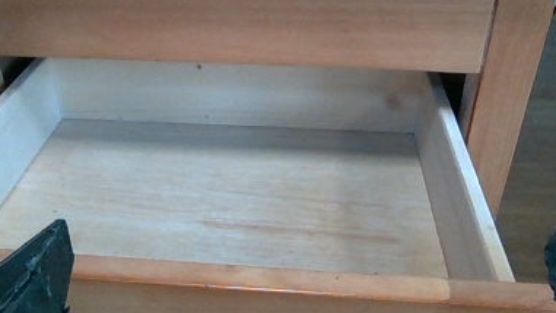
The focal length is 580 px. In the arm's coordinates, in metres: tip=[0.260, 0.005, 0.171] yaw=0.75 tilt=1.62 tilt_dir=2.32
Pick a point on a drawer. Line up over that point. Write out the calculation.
Drawer: pixel (222, 275)
Spot straight below the gripper: below the picture
Offset right in the picture ~ -0.025 m
Offset up in the picture ~ 0.114 m
Picture right, in the arm's axes = (cos(yaw), sin(yaw)) = (cos(0.75), sin(0.75)) = (0.732, 0.682)
Picture up, in the arm's axes = (-sin(yaw), cos(yaw)) = (-0.682, 0.732)
Move = offset right * picture right + offset up * picture up = -0.025 * (0.732, 0.682) + 0.114 * (-0.682, 0.732) = (-0.096, 0.066) m
Target = tip + move = (0.260, 0.005) + (-0.096, 0.066) = (0.164, 0.071) m
Length of the move = sqrt((-0.096)**2 + 0.066**2) = 0.116 m
Lined up before the move (within 0.02 m)? 0.116 >= 0.02, so no
